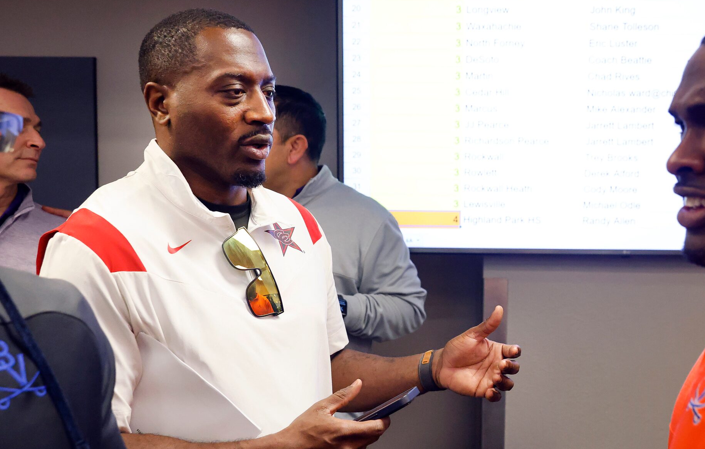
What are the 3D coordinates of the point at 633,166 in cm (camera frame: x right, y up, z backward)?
(94, 20, -213)

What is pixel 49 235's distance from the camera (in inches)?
47.0

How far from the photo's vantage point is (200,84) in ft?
4.41

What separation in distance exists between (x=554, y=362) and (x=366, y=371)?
1.00 metres

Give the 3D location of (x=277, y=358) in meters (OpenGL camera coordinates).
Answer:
(-0.13, -0.24, -1.20)

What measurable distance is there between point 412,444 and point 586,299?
93 centimetres

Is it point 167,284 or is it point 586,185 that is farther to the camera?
point 586,185

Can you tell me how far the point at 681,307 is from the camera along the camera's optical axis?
7.00 ft

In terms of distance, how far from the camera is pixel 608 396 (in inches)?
85.7

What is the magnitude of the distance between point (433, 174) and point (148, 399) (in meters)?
1.36

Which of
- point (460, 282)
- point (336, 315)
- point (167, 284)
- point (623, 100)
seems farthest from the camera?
point (460, 282)

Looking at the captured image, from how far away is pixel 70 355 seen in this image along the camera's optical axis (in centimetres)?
80

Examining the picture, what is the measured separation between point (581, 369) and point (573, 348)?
0.08 metres

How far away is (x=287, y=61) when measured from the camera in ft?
8.48

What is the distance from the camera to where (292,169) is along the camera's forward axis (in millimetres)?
2301

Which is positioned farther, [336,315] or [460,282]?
[460,282]

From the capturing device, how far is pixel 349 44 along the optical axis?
2255 millimetres

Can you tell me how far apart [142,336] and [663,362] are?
1.77 metres

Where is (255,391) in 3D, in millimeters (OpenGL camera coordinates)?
(-165, -291, -1156)

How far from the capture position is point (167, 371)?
112cm

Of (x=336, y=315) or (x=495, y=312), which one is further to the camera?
(x=336, y=315)

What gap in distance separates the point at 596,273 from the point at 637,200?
0.93 ft

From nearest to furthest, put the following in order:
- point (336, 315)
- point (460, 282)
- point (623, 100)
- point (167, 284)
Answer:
point (167, 284), point (336, 315), point (623, 100), point (460, 282)
